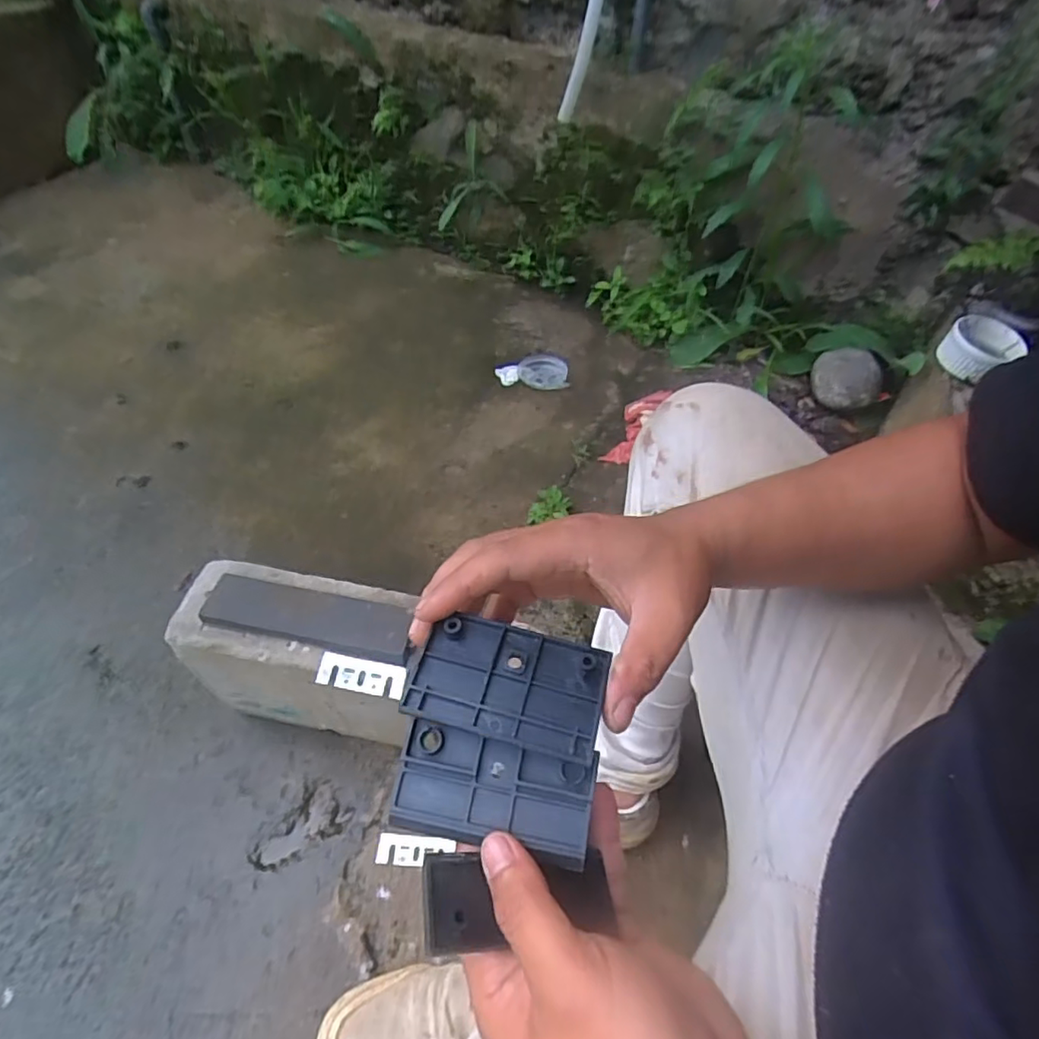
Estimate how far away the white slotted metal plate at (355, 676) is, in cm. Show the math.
Endpoints: (318, 667), (404, 684)
Physical span ≈ 8.3 cm
Apparent span = √((404 - 318)² + (684 - 667)²) = 88 px
Focal length ≈ 590 px
Depth = focal length × physical span / apparent span = 590 × 8.3 / 88 = 55.6 cm
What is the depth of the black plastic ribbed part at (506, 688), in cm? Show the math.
Endpoints: (410, 666), (600, 717)
Physical span ≈ 8.7 cm
Apparent span = √((600 - 410)² + (717 - 666)²) = 197 px
Depth = focal length × physical span / apparent span = 590 × 8.7 / 197 = 26.1 cm
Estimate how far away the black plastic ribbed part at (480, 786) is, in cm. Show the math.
Endpoints: (399, 770), (591, 812)
Physical span ≈ 8.4 cm
Apparent span = √((591 - 399)² + (812 - 770)²) = 197 px
Depth = focal length × physical span / apparent span = 590 × 8.4 / 197 = 25.2 cm
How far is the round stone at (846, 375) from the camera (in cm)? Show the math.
Endpoints: (810, 380), (883, 380)
Physical span ≈ 13.0 cm
Apparent span = 883 - 810 = 73 px
Depth = focal length × physical span / apparent span = 590 × 13.0 / 73 = 105.1 cm
